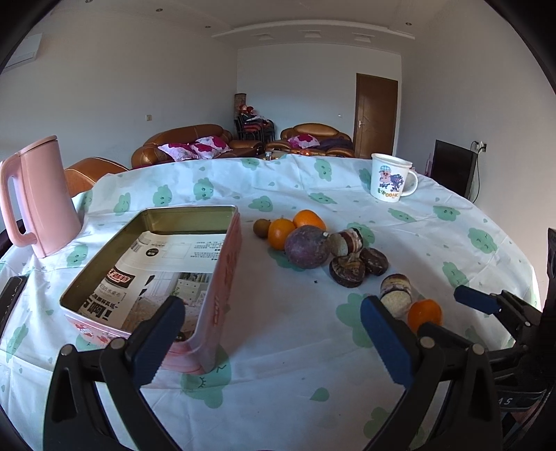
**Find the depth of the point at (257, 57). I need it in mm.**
3434 mm.

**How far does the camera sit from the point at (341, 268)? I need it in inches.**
8.3 in.

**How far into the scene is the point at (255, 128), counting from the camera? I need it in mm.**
3818 mm.

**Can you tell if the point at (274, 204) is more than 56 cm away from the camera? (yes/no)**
No.

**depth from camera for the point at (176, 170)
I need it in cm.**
43.6 cm.

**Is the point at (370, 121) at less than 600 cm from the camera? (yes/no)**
Yes.

